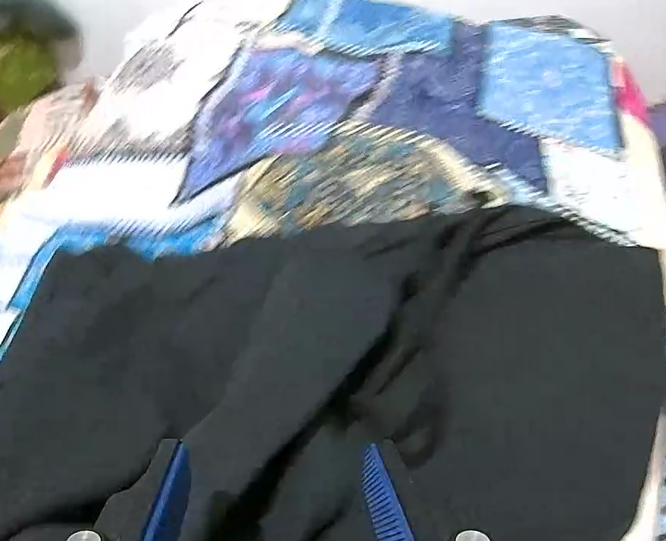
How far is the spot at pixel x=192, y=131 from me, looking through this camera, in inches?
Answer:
19.6 inches.
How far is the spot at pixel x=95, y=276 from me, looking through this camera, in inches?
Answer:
14.9 inches.
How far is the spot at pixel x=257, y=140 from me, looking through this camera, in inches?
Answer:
16.7 inches.
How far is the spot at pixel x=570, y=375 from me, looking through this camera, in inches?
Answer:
8.2 inches.
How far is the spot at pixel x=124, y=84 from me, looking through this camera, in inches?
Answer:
21.2 inches.
